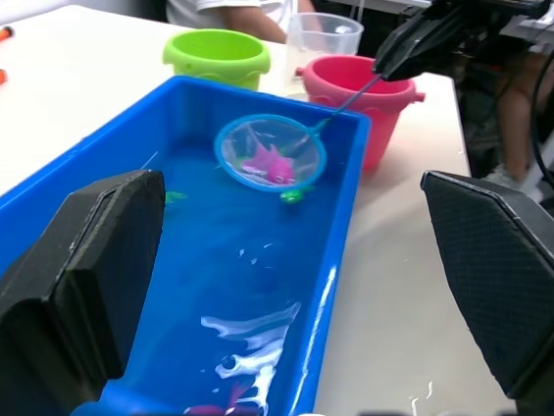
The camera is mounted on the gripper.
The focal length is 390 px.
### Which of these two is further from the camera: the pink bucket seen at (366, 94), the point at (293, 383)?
pink bucket seen at (366, 94)

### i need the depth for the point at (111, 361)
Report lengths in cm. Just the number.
6.7

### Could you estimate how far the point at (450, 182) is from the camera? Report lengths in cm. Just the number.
8.7

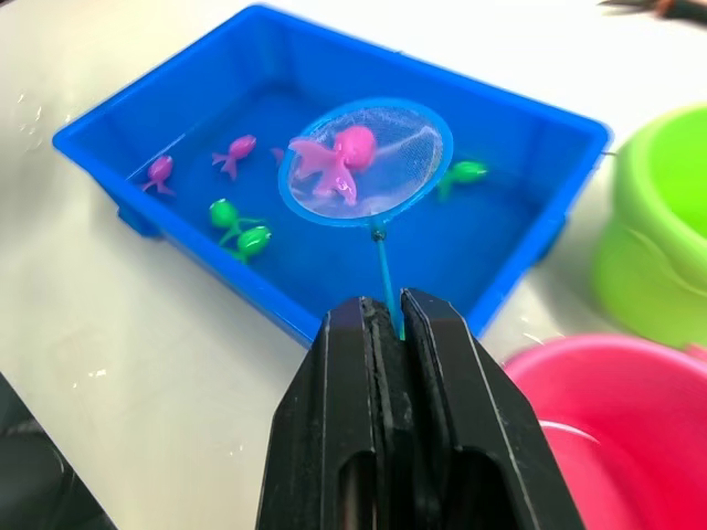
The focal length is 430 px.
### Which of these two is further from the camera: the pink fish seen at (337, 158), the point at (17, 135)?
point at (17, 135)

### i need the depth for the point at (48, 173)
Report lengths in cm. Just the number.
39.1

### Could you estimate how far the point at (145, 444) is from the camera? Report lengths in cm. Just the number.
25.6

